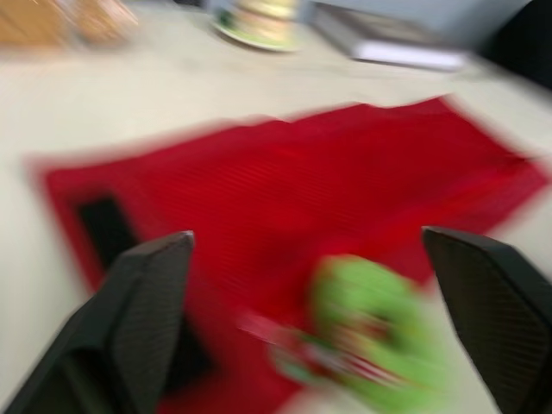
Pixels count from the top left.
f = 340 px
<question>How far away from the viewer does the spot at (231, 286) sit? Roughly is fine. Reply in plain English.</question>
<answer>The camera is separated from the spot at (231, 286) by 17 centimeters.</answer>
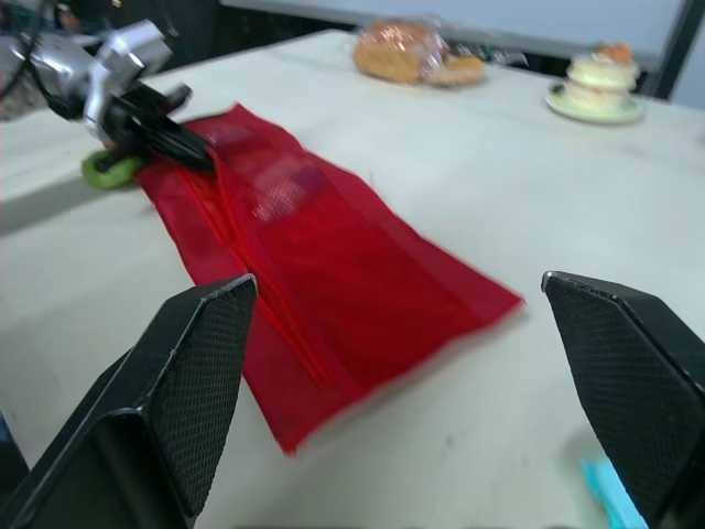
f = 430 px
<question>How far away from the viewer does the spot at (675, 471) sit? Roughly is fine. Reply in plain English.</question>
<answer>The camera is separated from the spot at (675, 471) by 6 centimeters.</answer>
